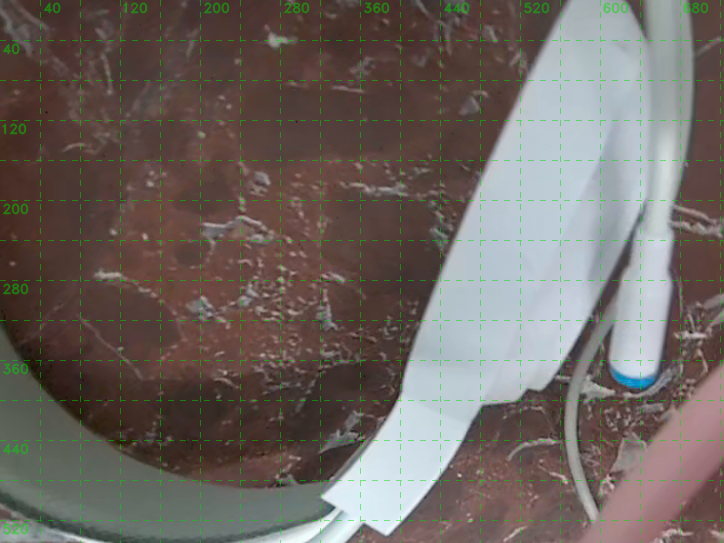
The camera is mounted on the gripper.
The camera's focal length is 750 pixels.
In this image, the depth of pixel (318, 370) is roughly 24 centimetres.
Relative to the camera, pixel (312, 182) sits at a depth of 24 centimetres.
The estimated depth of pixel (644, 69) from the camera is 14 centimetres.
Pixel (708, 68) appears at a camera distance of 23 centimetres.
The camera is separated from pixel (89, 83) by 25 centimetres.
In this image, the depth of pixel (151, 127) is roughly 25 centimetres.
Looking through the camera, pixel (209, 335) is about 25 centimetres away.
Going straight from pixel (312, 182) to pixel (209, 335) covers 5 centimetres.
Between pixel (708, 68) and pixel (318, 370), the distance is 15 centimetres.
